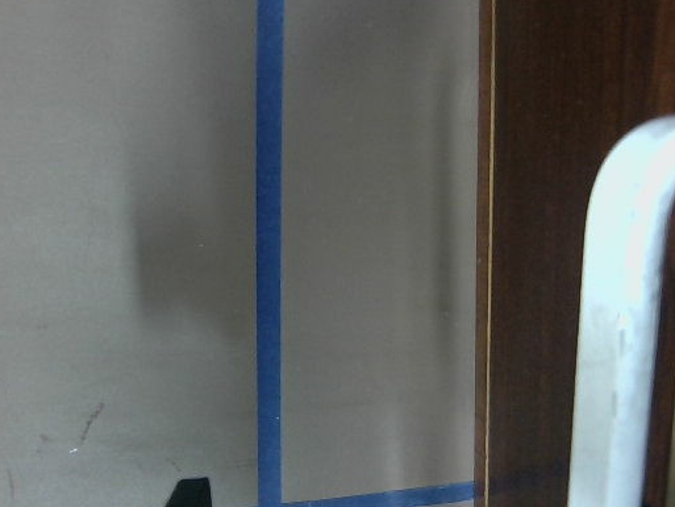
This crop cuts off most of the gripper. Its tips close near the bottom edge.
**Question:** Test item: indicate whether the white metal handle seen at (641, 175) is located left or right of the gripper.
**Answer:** I'm going with right.

